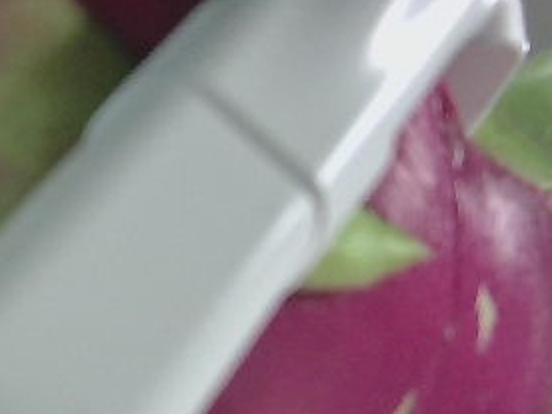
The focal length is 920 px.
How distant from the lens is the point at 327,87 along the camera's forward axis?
0.235 ft

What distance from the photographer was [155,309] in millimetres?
65

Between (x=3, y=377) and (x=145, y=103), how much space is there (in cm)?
2.2

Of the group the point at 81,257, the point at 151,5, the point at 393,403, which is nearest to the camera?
the point at 81,257

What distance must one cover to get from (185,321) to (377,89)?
24 mm

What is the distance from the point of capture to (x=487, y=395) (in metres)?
0.119

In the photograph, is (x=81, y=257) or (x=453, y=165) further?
(x=453, y=165)

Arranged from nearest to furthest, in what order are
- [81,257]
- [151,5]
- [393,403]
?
[81,257] → [151,5] → [393,403]

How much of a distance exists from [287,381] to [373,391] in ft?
0.035

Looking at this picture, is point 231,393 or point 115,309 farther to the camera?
point 231,393

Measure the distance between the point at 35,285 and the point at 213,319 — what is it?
0.013 metres

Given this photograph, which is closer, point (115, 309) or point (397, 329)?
point (115, 309)

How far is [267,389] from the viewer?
0.098m

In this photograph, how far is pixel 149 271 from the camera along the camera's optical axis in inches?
2.57

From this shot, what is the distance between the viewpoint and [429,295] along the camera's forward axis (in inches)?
4.12

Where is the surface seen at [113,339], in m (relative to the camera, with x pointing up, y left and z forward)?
(-0.009, 0.011, 0.064)

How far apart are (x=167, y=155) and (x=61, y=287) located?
1.2 cm

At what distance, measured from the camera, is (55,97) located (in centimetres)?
8.2

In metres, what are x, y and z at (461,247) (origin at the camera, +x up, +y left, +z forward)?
(-0.004, -0.020, 0.108)

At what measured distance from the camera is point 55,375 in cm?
6.2

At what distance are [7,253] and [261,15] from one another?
0.087 feet

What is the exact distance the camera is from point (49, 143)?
8.3cm

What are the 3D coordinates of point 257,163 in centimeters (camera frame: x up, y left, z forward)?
(0.3, 0.1, 6.8)
